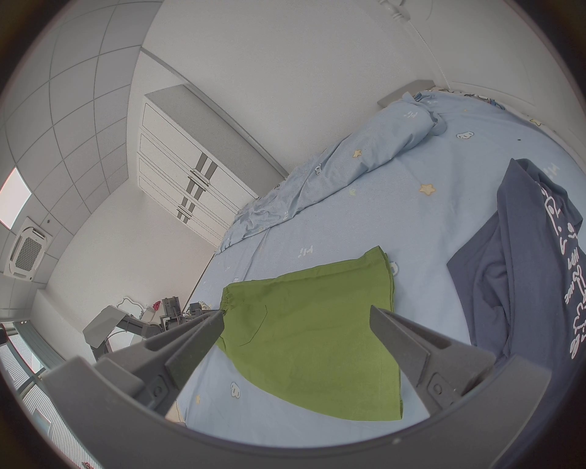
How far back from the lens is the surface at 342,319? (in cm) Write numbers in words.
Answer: twenty-one centimetres
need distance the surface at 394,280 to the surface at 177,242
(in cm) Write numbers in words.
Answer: three hundred twenty-nine centimetres
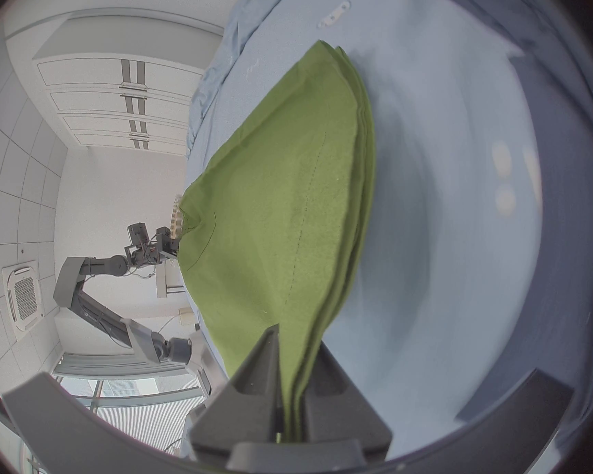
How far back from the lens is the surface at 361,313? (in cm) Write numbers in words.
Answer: eleven centimetres
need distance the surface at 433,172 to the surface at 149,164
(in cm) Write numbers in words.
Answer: two hundred ninety-eight centimetres
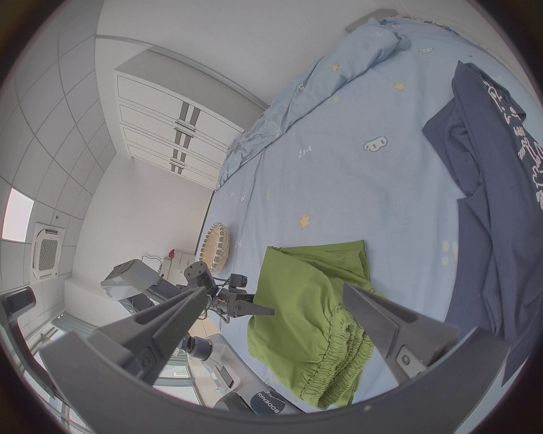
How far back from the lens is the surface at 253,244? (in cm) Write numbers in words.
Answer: fifty centimetres
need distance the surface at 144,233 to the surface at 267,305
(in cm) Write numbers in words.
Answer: three hundred fifty-three centimetres
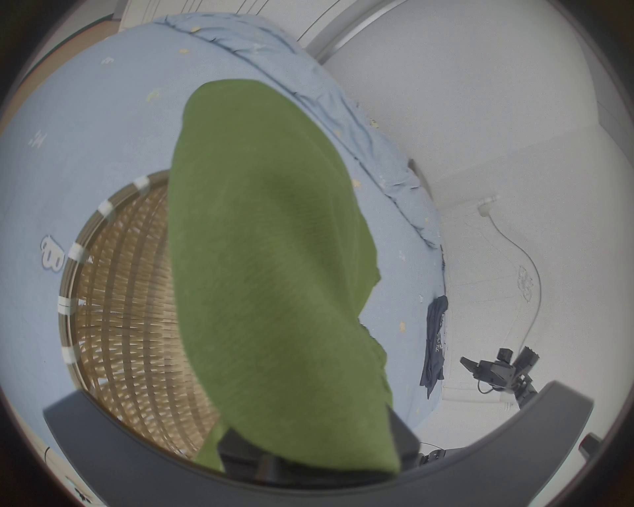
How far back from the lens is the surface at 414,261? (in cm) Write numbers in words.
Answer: sixty-six centimetres
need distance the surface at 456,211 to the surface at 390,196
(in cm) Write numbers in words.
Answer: one hundred three centimetres
